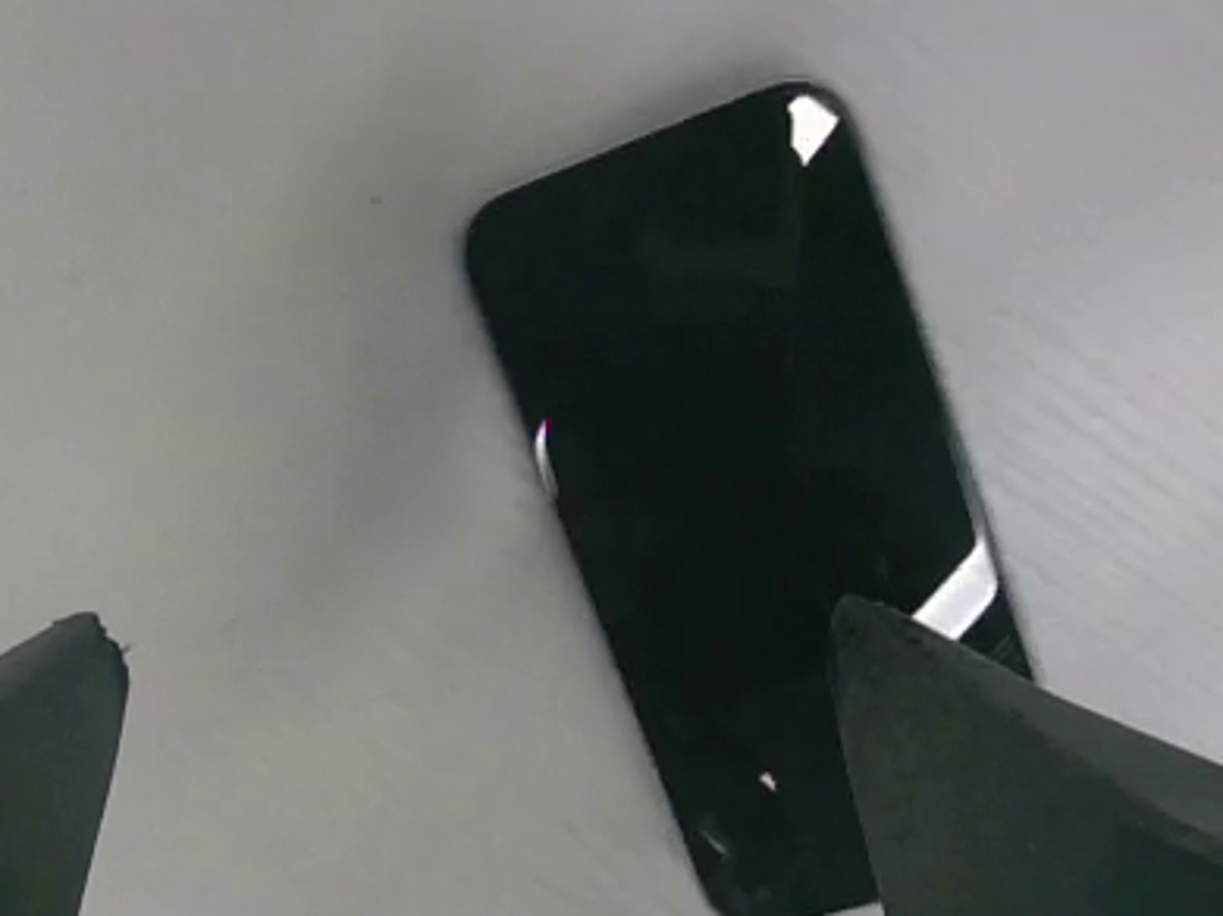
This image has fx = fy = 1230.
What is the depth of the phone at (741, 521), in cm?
21.1
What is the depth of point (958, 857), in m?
0.109
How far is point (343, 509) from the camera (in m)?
0.234
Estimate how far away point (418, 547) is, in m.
0.233
